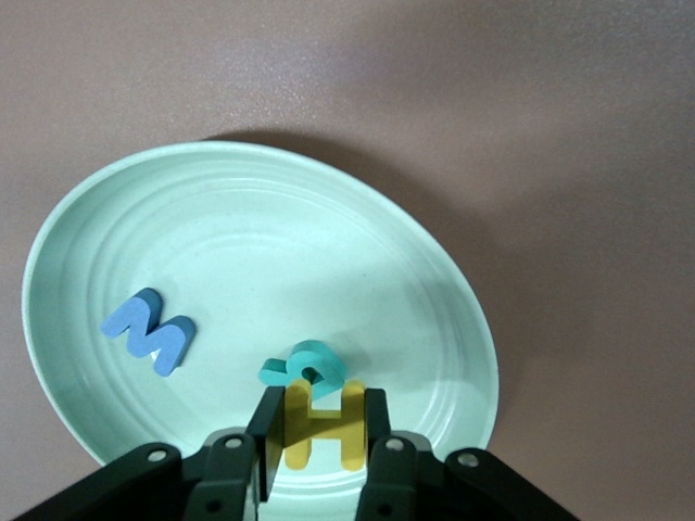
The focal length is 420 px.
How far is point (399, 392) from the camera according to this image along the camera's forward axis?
0.614 ft

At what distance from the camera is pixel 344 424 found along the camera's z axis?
0.483ft

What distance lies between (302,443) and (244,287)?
0.226 feet

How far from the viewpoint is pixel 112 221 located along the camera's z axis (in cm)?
17.0

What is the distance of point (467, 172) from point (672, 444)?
0.155 meters

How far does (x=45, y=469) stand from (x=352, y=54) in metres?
0.299

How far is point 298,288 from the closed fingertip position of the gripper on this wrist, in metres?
0.055

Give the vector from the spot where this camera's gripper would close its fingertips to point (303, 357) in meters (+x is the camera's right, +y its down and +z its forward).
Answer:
(-0.010, -0.022, 0.019)

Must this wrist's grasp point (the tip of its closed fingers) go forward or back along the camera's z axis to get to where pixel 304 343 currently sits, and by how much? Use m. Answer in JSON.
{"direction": "forward", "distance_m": 0.021}

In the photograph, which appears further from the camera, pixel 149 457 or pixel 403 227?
pixel 403 227

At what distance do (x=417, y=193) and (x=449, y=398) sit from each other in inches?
3.42

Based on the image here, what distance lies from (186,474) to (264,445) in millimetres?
23

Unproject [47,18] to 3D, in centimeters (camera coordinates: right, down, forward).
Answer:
(-11.1, -9.0, 15.3)

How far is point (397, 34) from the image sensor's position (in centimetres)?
13.8

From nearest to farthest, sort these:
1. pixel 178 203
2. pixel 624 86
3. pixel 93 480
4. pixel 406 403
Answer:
pixel 93 480 < pixel 624 86 < pixel 178 203 < pixel 406 403

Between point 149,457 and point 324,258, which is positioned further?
point 324,258

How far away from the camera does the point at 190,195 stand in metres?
0.163

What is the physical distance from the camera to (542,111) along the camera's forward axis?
0.463 ft

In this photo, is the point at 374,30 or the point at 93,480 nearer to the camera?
the point at 93,480

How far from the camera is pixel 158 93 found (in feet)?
0.517

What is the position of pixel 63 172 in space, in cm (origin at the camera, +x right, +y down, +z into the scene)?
(-12.2, -3.9, 17.6)

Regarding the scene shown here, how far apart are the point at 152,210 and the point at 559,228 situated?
0.158 metres

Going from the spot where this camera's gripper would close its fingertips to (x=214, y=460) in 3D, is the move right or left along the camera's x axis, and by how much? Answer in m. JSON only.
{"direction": "left", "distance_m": 0.025}

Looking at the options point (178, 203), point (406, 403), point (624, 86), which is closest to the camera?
point (624, 86)

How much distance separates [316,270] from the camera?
0.565ft

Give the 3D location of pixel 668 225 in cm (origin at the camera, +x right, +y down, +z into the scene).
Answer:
(11.4, -1.4, 15.0)

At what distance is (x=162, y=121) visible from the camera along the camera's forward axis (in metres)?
0.161
